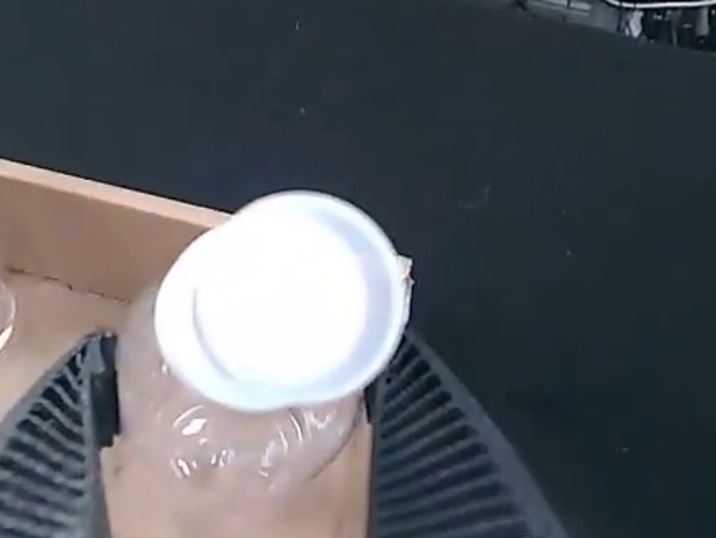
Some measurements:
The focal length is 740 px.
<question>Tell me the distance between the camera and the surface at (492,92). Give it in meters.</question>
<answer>I'd say 0.290 m.</answer>
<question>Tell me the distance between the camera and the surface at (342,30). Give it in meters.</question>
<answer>I'd say 0.300 m.</answer>
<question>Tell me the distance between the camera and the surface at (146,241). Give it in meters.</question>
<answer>I'd say 0.195 m.</answer>
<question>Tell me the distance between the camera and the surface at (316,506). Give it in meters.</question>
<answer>I'd say 0.199 m.</answer>
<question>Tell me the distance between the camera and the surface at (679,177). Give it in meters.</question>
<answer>I'd say 0.277 m.</answer>
